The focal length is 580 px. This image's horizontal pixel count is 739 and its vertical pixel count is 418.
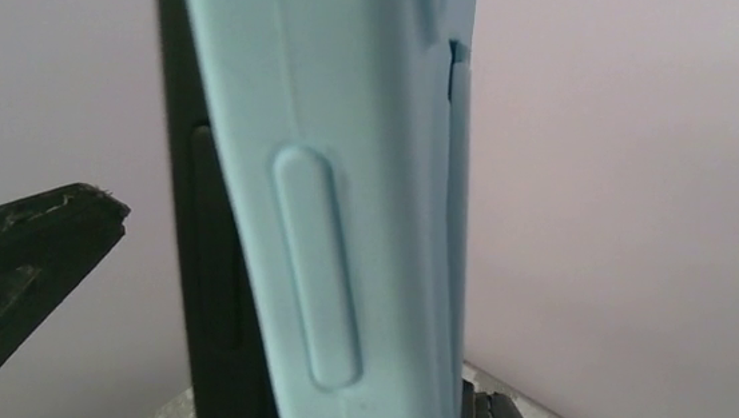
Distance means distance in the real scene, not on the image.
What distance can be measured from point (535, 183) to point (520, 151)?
0.094 feet

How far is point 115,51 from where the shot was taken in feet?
2.08

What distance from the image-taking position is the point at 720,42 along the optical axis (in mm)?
293

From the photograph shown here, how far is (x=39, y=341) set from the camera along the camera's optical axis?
0.66m

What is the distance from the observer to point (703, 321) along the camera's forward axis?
0.38m

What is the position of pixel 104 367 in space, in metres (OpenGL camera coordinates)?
(-0.310, -0.189, -0.709)

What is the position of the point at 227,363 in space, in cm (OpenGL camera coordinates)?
(-1.4, -1.5, -5.8)

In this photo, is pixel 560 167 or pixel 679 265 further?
pixel 560 167

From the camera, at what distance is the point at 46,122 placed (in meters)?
0.61

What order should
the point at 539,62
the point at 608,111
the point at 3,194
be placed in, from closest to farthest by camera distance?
1. the point at 608,111
2. the point at 539,62
3. the point at 3,194

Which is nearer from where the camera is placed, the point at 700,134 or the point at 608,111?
the point at 700,134

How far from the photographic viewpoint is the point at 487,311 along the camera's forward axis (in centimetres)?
58.3

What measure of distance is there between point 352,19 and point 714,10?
0.32m

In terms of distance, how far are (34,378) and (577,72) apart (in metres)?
0.65

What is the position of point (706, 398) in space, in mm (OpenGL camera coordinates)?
(257, -145, -406)

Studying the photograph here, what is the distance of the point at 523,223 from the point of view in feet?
1.58

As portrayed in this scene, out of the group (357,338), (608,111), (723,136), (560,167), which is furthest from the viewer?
(560,167)

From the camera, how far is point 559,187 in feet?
1.41

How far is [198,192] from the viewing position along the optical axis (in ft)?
0.17

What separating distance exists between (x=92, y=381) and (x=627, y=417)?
1.955 feet

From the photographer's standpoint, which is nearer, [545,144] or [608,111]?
[608,111]

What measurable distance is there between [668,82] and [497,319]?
0.32 meters

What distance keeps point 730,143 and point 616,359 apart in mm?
228
